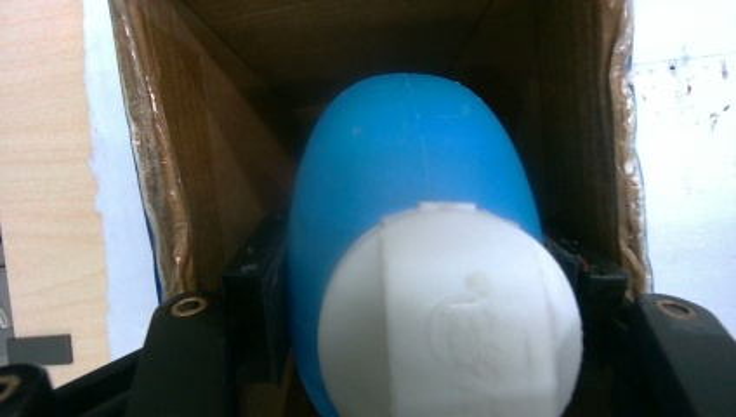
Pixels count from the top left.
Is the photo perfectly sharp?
No, the photo looks somewhat soft and blurry.

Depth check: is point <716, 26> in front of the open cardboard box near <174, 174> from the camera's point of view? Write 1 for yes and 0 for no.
0

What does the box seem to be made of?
The box seems to be made of cardboard.

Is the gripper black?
Yes, the gripper's visible parts are black.

